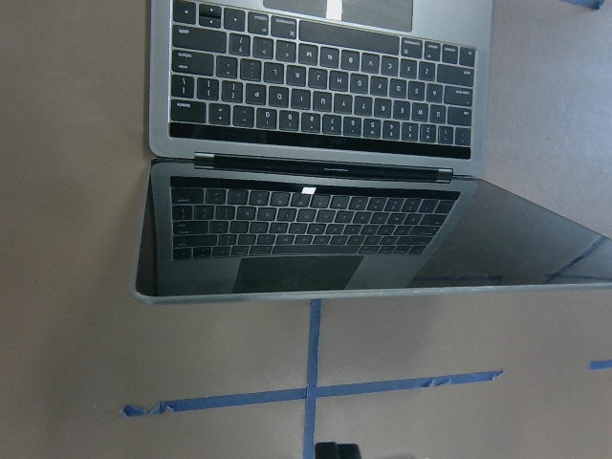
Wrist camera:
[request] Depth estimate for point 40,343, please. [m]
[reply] 0.33 metres
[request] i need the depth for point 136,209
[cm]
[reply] 34 centimetres
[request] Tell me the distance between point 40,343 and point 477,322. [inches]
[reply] 15 inches
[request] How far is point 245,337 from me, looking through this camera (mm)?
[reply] 379 millimetres
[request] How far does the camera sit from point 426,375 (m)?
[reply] 0.44 metres
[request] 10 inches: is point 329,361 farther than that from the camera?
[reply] yes
